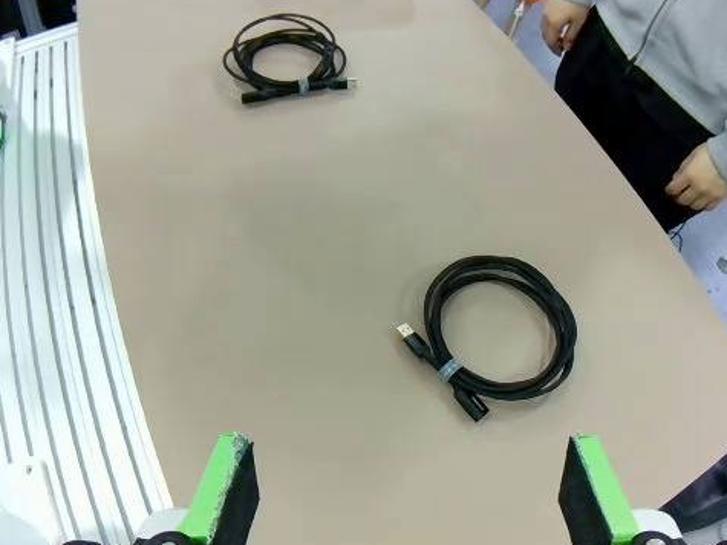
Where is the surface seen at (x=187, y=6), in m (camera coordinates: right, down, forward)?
(-0.259, -0.391, 0.723)

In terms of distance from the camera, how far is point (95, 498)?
512mm

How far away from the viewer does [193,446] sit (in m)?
0.42

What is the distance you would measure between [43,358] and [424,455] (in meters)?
0.46

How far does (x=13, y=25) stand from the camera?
69.10 inches

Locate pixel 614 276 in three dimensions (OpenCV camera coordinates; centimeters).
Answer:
(27.1, 0.1, 55.9)

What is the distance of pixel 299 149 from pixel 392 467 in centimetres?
34.9

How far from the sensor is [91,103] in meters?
0.60

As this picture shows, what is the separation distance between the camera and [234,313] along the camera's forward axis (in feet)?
1.59

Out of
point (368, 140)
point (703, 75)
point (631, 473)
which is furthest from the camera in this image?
point (703, 75)

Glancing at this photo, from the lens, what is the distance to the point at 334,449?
433 millimetres

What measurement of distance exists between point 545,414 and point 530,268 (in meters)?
0.14

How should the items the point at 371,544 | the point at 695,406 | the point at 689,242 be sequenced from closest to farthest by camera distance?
1. the point at 371,544
2. the point at 695,406
3. the point at 689,242

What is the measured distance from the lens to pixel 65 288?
2.079 ft

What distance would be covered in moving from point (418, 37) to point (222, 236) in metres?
0.42

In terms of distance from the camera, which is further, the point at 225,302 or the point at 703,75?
the point at 703,75

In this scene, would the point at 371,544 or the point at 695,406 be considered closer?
the point at 371,544

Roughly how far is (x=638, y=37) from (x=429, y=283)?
1.920ft

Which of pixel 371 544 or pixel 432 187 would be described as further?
pixel 432 187

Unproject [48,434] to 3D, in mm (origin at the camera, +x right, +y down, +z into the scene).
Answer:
(-359, 175, 539)

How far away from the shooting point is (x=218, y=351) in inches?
18.30

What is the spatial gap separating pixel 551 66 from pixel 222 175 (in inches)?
84.43

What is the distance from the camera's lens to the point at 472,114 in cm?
66.1
